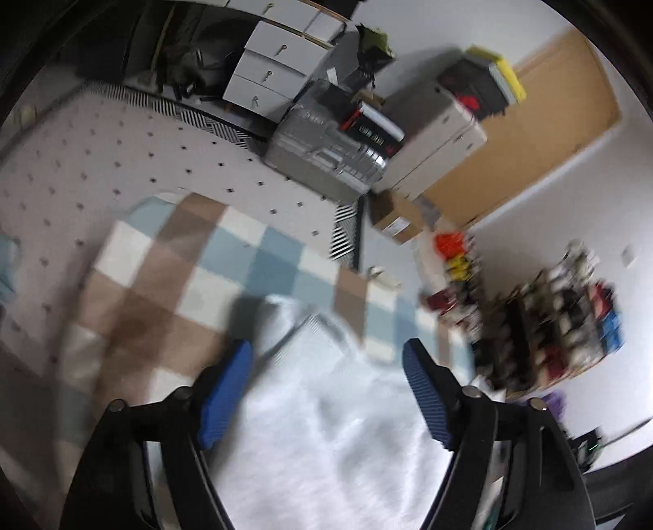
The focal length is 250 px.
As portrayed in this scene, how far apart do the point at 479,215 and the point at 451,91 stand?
1239 mm

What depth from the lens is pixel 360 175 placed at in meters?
0.969

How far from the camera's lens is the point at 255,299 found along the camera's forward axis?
29.7 cm

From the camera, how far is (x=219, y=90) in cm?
94.2

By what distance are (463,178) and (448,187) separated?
0.464ft

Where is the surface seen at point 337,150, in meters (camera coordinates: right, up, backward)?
(0.049, 0.487, -0.884)

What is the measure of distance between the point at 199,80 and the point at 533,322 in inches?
83.14

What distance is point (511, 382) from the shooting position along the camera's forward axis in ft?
3.245

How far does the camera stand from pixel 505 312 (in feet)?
3.975

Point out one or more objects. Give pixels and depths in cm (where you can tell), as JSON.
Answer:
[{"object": "cardboard box", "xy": [396, 220], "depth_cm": 116.6}, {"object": "dotted rug", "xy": [102, 163]}, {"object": "pale grey-white sweatshirt", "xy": [327, 428]}, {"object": "silver suitcase", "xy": [327, 159], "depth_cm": 92.5}, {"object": "shoe rack", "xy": [563, 326]}]

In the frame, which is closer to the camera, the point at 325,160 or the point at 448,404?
the point at 448,404

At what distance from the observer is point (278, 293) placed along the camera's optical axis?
0.317 meters

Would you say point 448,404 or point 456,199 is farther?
point 456,199

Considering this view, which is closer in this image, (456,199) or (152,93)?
(152,93)

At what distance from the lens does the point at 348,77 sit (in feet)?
3.337

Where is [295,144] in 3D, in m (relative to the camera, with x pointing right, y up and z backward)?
(-0.113, 0.519, -0.893)

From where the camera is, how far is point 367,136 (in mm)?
840
